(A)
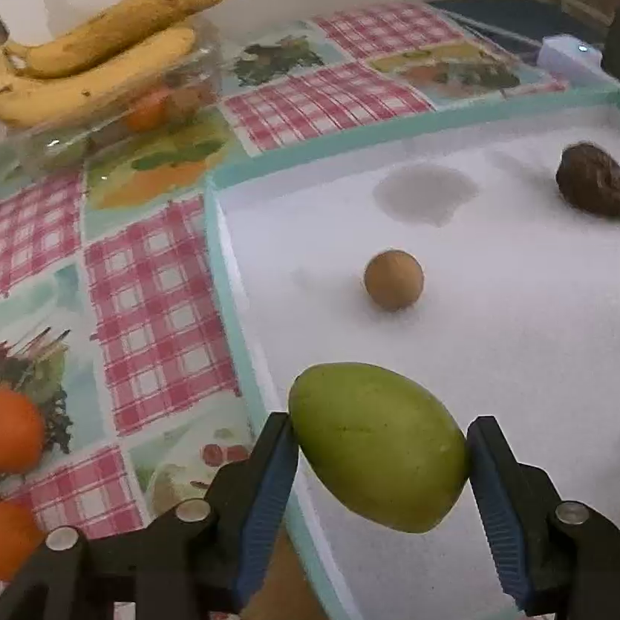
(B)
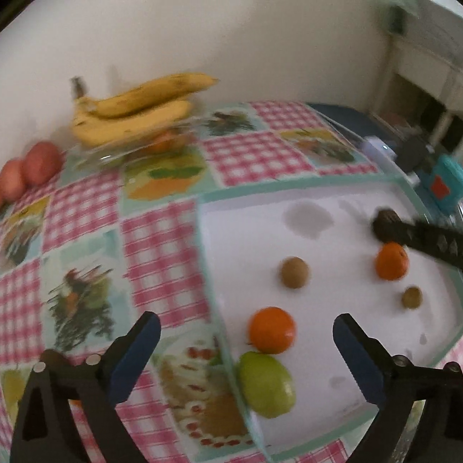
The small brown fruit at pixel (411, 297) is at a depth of 0.170 m.
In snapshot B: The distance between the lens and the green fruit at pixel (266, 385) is 0.118 m.
